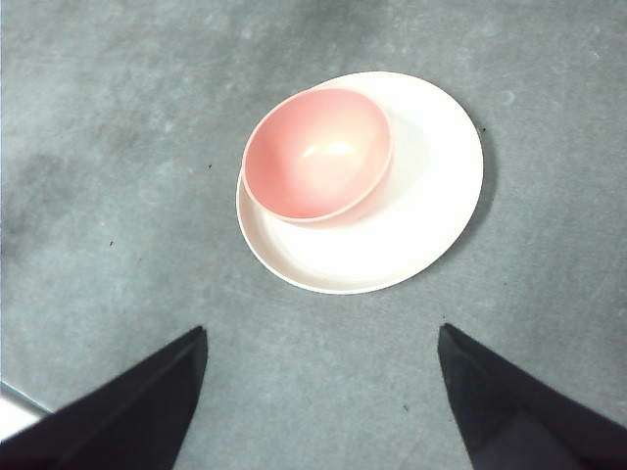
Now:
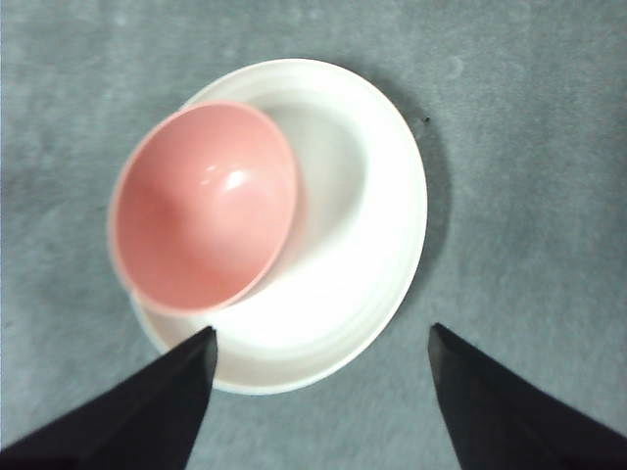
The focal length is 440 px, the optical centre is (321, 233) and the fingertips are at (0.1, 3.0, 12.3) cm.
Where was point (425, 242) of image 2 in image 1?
[475, 210]
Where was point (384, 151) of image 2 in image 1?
[452, 143]
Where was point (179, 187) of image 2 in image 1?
[289, 146]
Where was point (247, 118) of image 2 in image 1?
[361, 101]
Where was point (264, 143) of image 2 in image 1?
[368, 122]
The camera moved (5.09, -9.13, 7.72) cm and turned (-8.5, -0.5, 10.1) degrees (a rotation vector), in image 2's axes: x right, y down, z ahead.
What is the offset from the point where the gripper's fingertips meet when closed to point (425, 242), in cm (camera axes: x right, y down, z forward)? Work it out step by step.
Same point in image 1: (475, 210)
Lens distortion: small
Without the rotation = (475, 210) rotated by (8.5, 0.5, -10.1) degrees = (471, 116)
Parallax in y = 116 - 242 = -126 px
Pixels from centre = 116 - 233 = -117 px
Depth = (focal length × move down - pixels from centre × move ahead) / parallax = (440 × (-9.13) - (-117) × 7.72) / (-126) = (-4017.2 - (-903.24)) / (-126) = -3113.96 / (-126) = 24.7 cm
Right of the camera = (x - centre x) × depth / focal length = (425 - 321) × 24.7 / 440 = 5.8 cm
Down from the camera = (y - centre y) × depth / focal length = (242 - 233) × 24.7 / 440 = 0.5 cm
From the fingertips = (right, down, depth) - fingertips = (5.8, 0.5, 24.7) - (0.1, 3.0, 12.3) = (5.7, -2.5, 12.4) cm
Between the fingers? no
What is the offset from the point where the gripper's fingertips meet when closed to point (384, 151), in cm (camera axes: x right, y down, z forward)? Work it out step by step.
Same point in image 1: (452, 143)
Lens distortion: small
Without the rotation = (452, 143) rotated by (8.5, 0.5, -10.1) degrees = (438, 49)
Parallax in y = 49 - 151 = -102 px
Pixels from centre = 49 - 233 = -184 px
Depth = (focal length × move down - pixels from centre × move ahead) / parallax = (440 × (-9.13) - (-184) × 7.72) / (-102) = (-4017.2 - (-1420.48)) / (-102) = -2596.72 / (-102) = 25.5 cm
Right of the camera = (x - centre x) × depth / focal length = (384 - 321) × 25.5 / 440 = 3.7 cm
Down from the camera = (y - centre y) × depth / focal length = (151 - 233) × 25.5 / 440 = -4.8 cm
From the fingertips = (right, down, depth) - fingertips = (3.7, -4.8, 25.5) - (0.1, 3.0, 12.3) = (3.6, -7.8, 13.2) cm
Between the fingers? no
